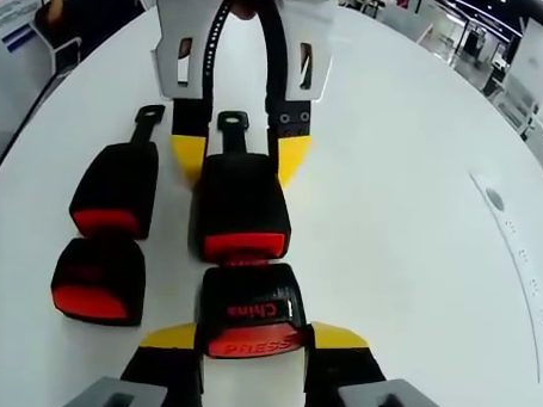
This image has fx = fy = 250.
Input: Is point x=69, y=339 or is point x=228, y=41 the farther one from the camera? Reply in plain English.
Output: That would be point x=228, y=41.
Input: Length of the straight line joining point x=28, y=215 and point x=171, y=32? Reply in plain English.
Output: Best guess: 18.2cm.
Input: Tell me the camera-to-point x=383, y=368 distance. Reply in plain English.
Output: Around 11.8cm.
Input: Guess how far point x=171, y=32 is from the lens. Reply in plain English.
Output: About 10.4cm from the camera.
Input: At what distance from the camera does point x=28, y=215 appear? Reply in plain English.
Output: The camera is 13.6cm from point x=28, y=215.
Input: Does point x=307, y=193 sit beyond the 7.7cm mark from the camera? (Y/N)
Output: Y.
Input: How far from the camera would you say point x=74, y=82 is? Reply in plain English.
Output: It's roughly 27.8cm from the lens.
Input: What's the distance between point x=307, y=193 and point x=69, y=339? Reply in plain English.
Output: 19.1cm or so.
